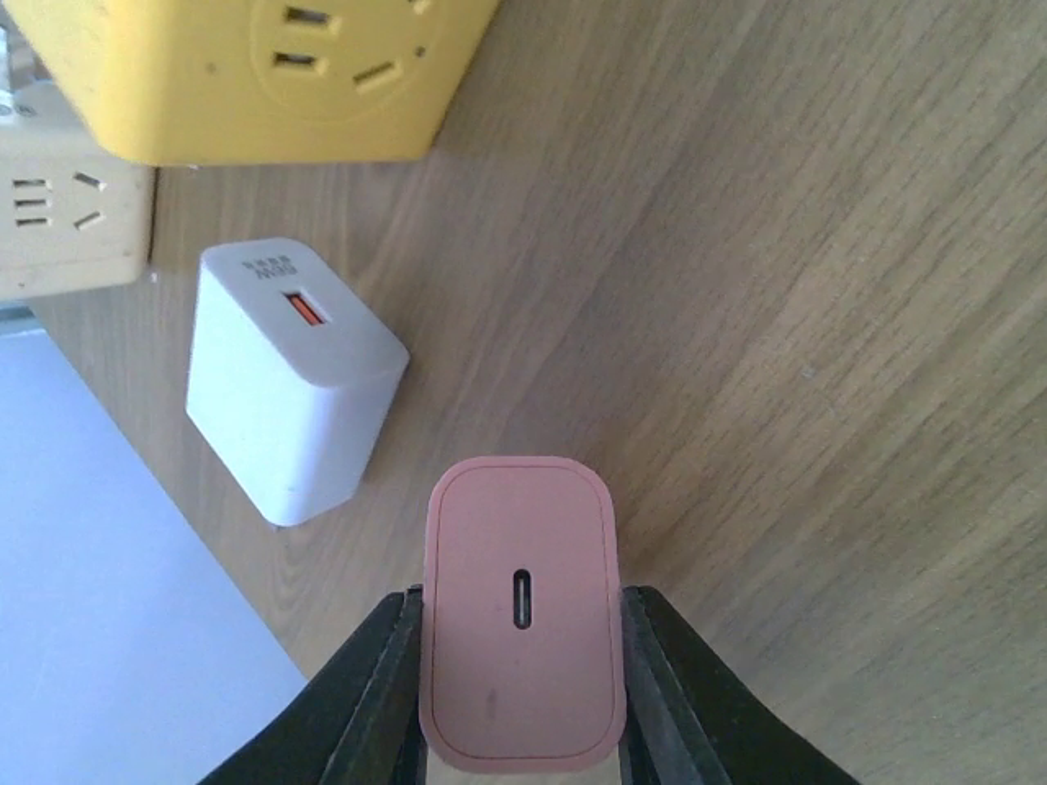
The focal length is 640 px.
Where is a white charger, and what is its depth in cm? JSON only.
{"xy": [287, 385], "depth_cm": 13.3}
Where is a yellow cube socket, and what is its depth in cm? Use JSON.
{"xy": [264, 72], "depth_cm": 8.7}
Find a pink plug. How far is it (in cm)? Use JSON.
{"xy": [521, 556], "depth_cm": 9.0}
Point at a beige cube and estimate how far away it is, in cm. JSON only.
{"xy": [66, 211], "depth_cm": 18.6}
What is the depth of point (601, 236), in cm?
10.9
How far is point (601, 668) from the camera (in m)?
0.084
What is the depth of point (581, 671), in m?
0.084
